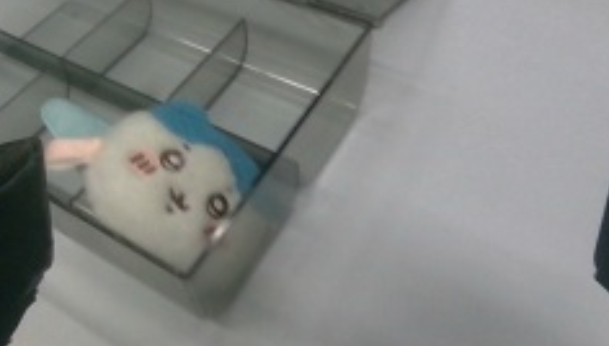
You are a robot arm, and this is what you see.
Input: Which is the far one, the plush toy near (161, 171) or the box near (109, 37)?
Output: box
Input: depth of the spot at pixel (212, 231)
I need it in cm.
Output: 18.4
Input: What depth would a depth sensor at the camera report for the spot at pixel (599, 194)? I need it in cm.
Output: 22.4
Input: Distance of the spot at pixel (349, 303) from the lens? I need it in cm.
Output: 19.8
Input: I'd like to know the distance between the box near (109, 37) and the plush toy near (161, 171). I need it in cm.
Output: 11.0
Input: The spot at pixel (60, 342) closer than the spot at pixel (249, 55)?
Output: Yes
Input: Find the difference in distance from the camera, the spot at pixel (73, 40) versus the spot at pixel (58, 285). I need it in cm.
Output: 7.9
